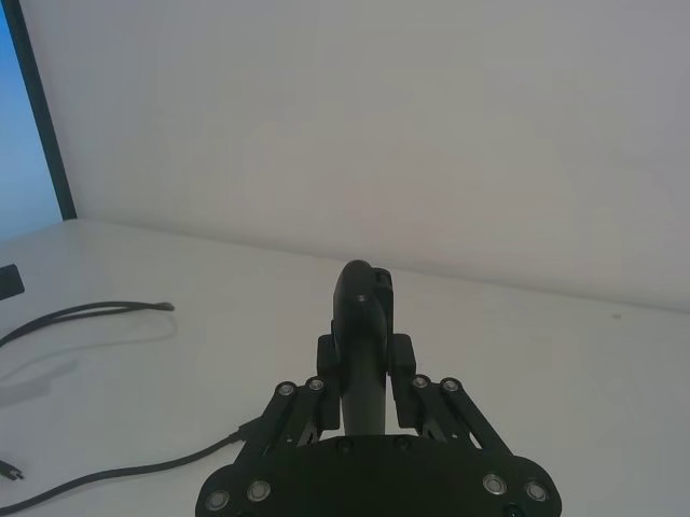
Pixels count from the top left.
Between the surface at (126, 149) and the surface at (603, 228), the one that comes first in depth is the surface at (603, 228).
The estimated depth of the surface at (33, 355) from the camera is 44.0 centimeters.
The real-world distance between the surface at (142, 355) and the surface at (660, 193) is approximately 66.2 centimeters.
